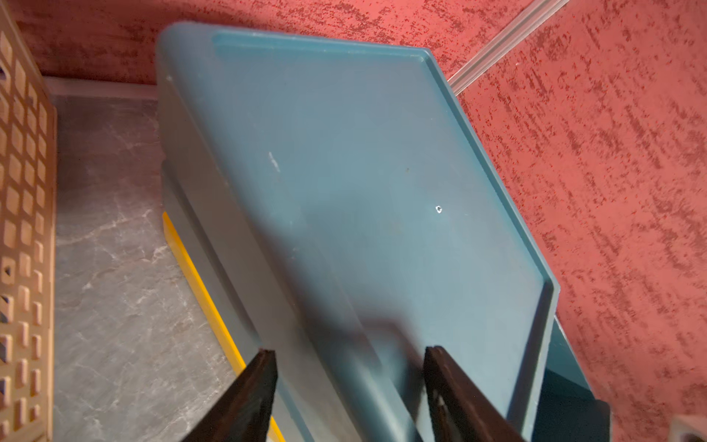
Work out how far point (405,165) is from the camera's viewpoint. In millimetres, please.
Around 135 mm.
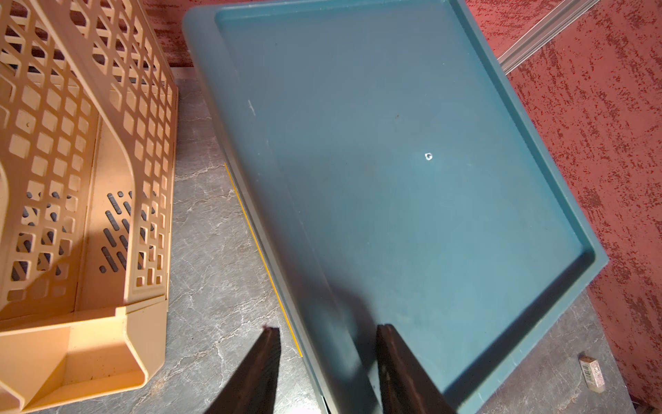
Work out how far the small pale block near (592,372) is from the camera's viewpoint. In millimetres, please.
Around 399 mm.
